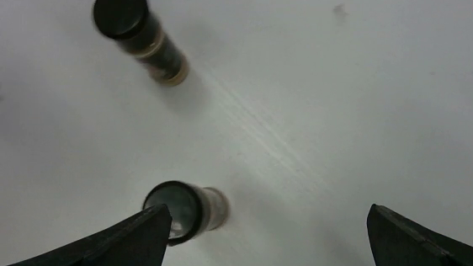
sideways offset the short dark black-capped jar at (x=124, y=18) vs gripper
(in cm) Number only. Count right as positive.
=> -9.8
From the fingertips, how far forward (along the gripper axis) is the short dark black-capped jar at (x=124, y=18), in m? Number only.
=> 0.140
